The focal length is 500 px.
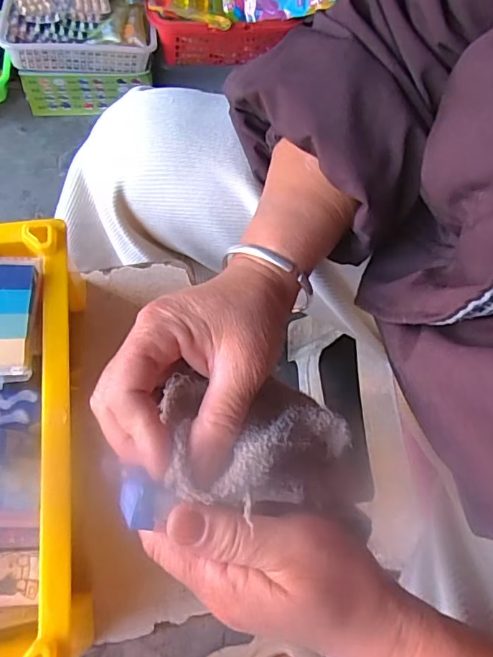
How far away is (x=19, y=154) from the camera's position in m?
0.874

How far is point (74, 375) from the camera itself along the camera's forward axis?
352mm

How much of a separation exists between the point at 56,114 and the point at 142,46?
0.755 feet

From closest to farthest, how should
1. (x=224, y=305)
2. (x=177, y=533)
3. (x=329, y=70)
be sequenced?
(x=177, y=533) → (x=224, y=305) → (x=329, y=70)

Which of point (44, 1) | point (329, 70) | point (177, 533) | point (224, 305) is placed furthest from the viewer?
point (44, 1)

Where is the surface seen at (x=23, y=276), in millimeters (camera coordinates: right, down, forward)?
(-123, -29, 264)

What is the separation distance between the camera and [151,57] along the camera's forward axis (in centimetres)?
83.4

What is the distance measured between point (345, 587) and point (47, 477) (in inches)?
5.60

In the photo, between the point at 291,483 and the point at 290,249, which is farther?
the point at 290,249

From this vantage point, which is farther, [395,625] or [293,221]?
[293,221]

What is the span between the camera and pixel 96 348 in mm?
363

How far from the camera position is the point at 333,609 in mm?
234

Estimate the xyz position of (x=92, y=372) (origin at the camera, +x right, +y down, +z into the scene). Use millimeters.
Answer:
(-111, 30, 358)

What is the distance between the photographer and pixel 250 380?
0.816ft

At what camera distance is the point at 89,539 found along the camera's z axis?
0.323m

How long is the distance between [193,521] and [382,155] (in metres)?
0.214

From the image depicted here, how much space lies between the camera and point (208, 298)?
0.840 ft

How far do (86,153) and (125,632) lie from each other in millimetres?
323

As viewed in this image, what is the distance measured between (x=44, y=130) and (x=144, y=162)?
69.4 cm

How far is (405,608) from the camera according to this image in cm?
25.5

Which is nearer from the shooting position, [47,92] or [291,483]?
[291,483]

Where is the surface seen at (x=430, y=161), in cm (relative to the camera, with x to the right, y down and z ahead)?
(8.3, -7.7, 23.2)

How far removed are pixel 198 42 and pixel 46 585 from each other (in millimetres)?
859
